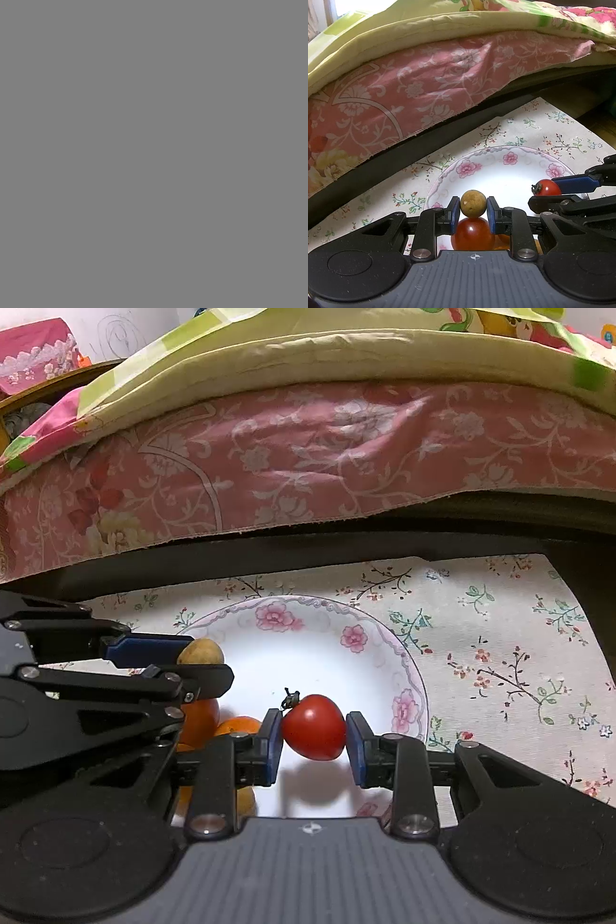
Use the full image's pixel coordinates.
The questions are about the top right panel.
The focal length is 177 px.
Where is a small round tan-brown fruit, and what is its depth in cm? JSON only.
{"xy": [473, 203], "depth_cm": 14.3}
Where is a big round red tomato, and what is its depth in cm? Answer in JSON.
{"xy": [472, 233], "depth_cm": 14.3}
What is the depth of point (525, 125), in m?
0.285
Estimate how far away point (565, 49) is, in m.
0.289
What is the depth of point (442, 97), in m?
0.219
